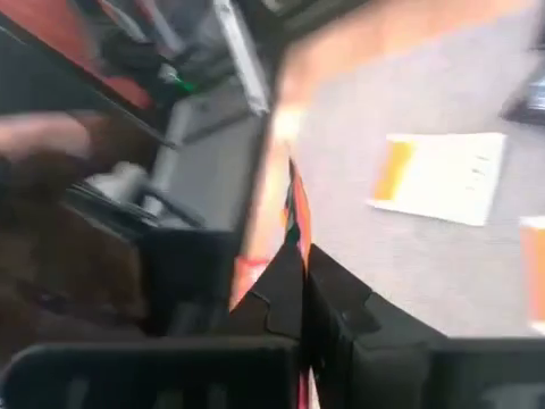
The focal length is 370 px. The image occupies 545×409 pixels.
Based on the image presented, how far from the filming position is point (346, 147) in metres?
0.352

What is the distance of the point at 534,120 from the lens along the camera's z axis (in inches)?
9.65

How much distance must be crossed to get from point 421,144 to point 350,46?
7.13 inches

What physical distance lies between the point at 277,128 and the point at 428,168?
20.3 centimetres

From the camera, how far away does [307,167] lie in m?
0.376

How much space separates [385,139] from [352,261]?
0.112 metres

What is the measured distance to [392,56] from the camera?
364 mm

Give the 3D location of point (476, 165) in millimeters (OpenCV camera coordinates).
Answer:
(141, -27, 259)

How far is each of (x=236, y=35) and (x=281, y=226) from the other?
25.0 cm

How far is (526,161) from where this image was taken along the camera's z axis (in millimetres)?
238

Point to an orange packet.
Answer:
[293, 222]

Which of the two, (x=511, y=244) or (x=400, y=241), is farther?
(x=400, y=241)

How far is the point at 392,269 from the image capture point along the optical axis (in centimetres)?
26.8

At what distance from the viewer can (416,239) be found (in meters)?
0.266

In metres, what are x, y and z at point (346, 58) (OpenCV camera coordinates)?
(0.082, -0.161, 0.410)

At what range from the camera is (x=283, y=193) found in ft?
1.255

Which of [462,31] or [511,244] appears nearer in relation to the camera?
[511,244]

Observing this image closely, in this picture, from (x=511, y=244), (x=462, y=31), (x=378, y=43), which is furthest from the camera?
(x=378, y=43)
